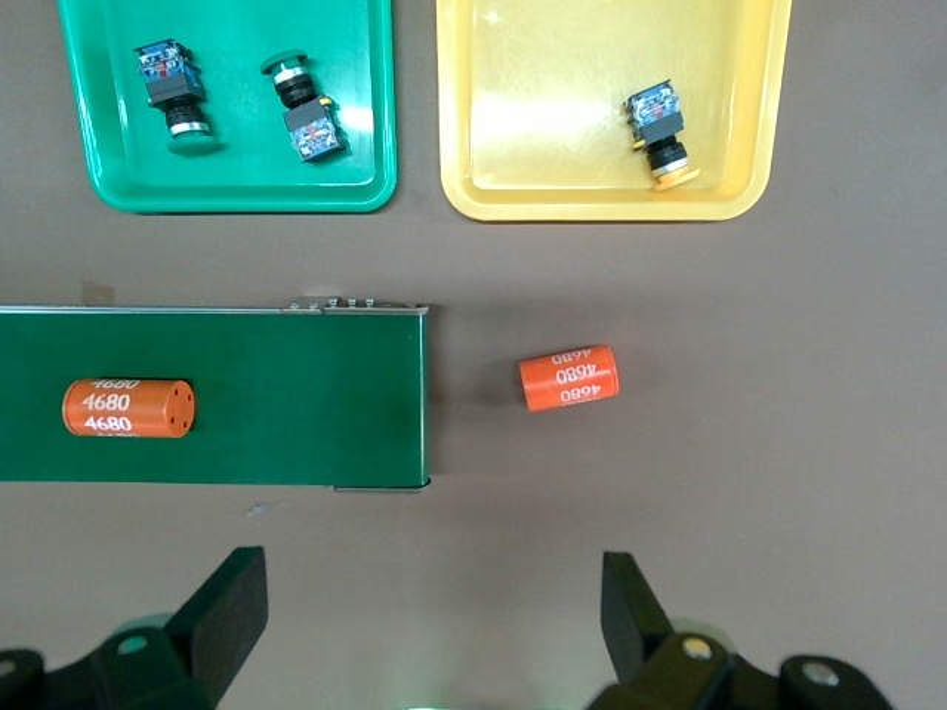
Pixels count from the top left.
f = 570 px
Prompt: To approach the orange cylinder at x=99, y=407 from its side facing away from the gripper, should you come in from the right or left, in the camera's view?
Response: left

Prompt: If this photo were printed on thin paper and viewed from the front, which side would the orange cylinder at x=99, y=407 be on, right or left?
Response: left

